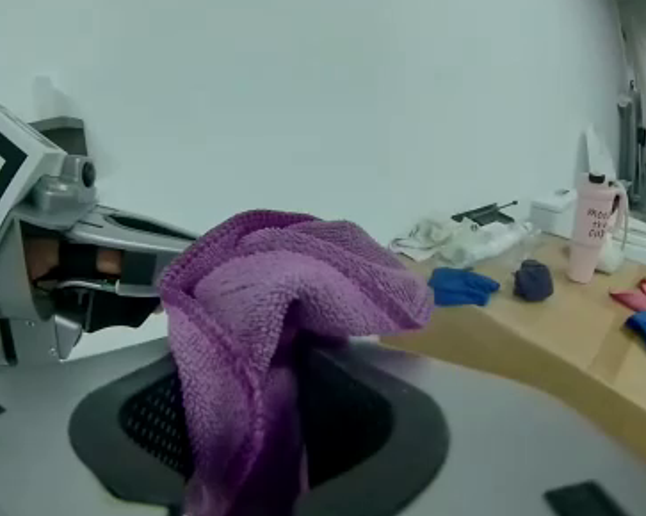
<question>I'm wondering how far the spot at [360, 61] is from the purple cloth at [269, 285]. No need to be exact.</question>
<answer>27 in</answer>
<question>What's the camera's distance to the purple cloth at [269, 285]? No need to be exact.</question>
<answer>3 in</answer>
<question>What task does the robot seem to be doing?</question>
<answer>It seems to be picking up or handling a purple cloth.</answer>
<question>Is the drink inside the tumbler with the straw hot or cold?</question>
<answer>I can't tell the drink's temperature from the photo.</answer>
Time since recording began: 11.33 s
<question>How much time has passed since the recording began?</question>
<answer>11.33 s</answer>
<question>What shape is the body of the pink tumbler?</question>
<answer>Roughly cylindrical</answer>
